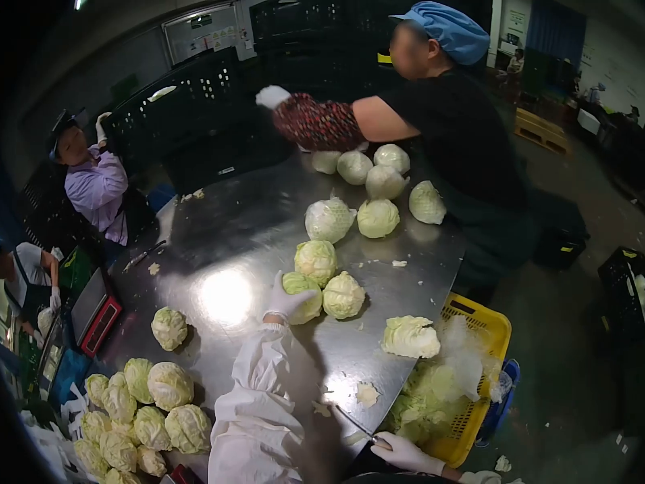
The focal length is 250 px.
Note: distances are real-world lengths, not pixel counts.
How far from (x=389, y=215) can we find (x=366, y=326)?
12.56 inches

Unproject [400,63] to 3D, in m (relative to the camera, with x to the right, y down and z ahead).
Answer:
(0.183, -0.483, 0.515)

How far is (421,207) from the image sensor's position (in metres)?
0.73

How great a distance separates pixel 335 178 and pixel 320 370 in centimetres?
81.7

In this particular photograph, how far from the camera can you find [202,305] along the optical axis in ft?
2.47

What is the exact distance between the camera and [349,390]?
1.678 ft

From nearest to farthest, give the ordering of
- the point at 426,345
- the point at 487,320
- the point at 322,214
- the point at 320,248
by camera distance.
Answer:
the point at 426,345 → the point at 320,248 → the point at 322,214 → the point at 487,320

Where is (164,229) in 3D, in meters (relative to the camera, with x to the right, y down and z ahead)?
(-0.824, -0.069, 1.093)

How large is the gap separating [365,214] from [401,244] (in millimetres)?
154

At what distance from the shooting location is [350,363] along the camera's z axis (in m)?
0.55

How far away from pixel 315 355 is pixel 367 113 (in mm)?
570

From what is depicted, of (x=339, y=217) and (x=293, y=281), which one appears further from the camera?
(x=339, y=217)

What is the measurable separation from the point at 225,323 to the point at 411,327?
53.0cm

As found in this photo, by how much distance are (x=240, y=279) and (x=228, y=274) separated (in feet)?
0.20

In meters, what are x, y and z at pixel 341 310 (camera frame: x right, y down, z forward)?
(0.042, 0.160, 0.563)

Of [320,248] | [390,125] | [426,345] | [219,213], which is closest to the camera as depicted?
[390,125]

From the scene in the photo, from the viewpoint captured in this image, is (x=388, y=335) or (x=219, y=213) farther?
(x=219, y=213)

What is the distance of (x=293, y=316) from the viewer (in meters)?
0.54

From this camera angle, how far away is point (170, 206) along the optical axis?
1.23m

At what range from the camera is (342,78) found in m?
1.01

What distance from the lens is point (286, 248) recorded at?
828 mm

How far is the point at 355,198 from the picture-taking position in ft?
3.23

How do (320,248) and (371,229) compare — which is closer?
(320,248)
